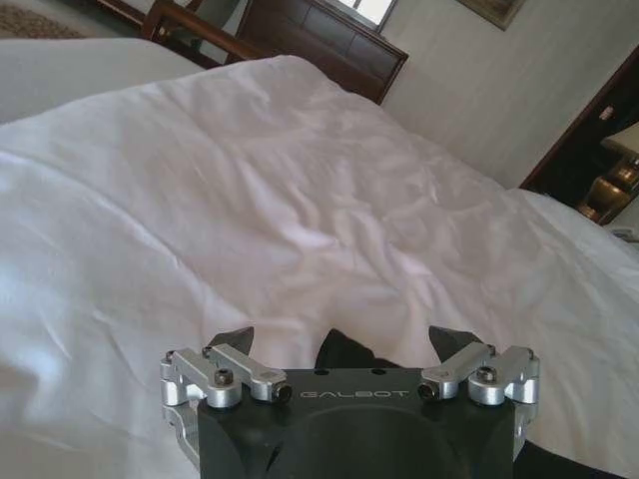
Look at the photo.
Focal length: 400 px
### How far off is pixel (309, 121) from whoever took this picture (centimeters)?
78.6 cm

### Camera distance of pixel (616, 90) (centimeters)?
308.9 cm

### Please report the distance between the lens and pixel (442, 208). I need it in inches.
28.5 in

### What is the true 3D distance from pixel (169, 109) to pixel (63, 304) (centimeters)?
26.8 cm

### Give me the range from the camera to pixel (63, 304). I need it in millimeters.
186 mm

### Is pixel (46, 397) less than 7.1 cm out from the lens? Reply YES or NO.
NO

